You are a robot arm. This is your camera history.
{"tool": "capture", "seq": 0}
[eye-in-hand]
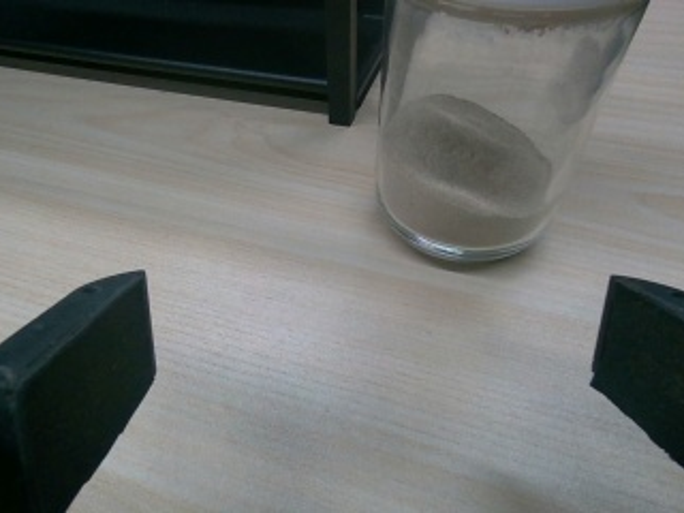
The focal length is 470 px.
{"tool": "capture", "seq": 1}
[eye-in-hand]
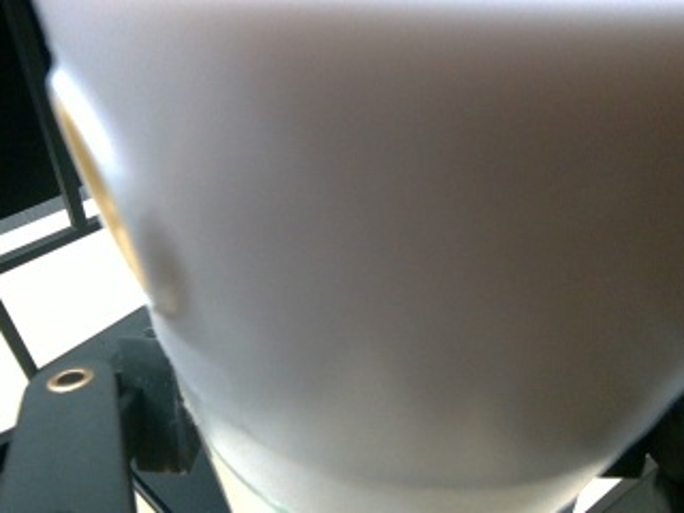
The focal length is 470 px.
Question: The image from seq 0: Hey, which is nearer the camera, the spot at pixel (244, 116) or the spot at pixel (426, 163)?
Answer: The spot at pixel (426, 163)

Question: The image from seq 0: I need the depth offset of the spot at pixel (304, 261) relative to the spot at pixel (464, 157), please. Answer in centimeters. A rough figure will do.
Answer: ~4 centimeters

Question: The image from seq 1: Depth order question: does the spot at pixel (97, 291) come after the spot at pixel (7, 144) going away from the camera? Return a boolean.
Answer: False

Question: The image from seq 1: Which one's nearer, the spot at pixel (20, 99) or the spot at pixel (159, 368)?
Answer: The spot at pixel (159, 368)

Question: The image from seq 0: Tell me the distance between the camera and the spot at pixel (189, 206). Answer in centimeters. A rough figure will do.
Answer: ~21 centimeters

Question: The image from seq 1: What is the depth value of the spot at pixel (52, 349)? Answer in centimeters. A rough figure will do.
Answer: ~41 centimeters

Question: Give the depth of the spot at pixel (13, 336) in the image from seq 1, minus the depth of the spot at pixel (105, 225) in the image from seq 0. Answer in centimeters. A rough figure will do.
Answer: 18 centimeters

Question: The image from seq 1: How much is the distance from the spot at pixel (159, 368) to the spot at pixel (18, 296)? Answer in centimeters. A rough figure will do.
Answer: ~36 centimeters

